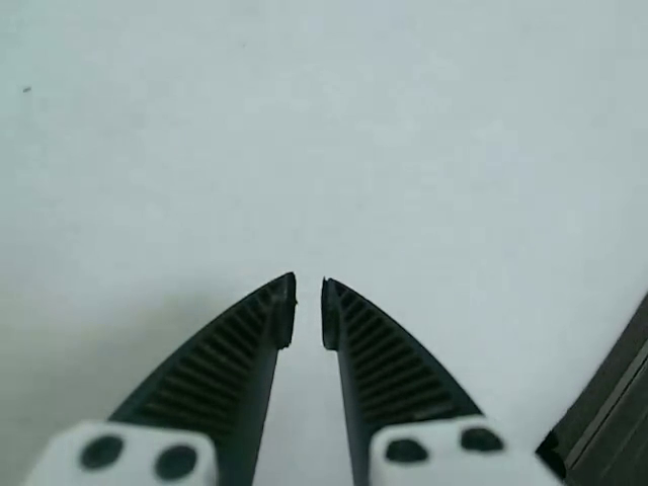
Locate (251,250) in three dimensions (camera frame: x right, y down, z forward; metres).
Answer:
(-0.033, 0.003, 0.187)

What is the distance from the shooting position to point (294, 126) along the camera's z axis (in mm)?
195

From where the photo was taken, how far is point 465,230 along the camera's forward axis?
0.22 metres

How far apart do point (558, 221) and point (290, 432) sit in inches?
6.49

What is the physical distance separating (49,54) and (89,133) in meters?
0.03

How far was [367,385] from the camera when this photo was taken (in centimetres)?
9.5

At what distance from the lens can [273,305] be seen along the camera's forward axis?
0.396ft

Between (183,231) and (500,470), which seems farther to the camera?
(183,231)

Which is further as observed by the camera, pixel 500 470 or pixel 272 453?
pixel 272 453

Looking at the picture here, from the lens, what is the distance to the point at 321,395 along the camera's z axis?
0.20 meters

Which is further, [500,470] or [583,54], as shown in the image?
[583,54]

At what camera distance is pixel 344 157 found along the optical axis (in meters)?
0.20

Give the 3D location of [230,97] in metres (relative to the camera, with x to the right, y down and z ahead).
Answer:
(-0.042, -0.060, 0.189)

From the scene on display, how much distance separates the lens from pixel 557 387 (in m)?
0.23

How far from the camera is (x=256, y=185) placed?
18.9cm

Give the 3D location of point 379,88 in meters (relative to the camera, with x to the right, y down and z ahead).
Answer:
(0.021, -0.069, 0.205)

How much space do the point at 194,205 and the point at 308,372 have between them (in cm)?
8.5

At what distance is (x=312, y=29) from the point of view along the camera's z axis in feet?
0.64

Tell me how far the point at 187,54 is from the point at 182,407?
0.488ft

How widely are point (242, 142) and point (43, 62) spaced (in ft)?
0.26

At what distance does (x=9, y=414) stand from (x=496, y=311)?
0.686ft
